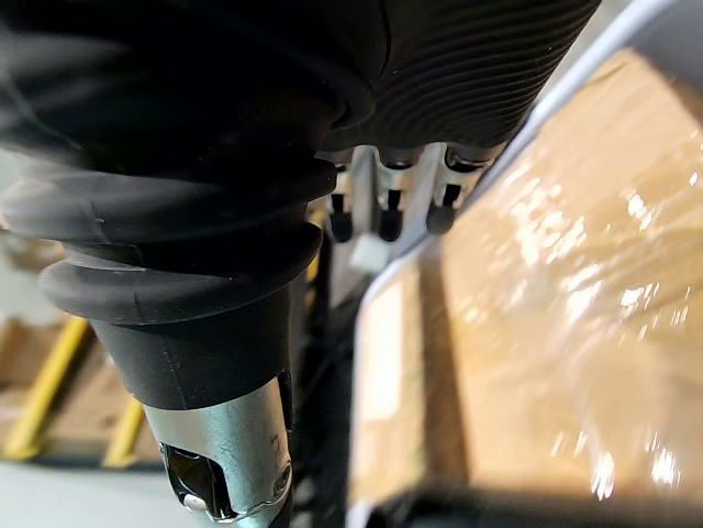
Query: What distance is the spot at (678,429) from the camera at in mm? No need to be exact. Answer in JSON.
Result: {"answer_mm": 95}
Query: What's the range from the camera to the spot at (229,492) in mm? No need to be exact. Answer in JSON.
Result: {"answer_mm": 86}
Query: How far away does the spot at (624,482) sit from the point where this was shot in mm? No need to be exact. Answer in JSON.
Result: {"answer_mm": 99}
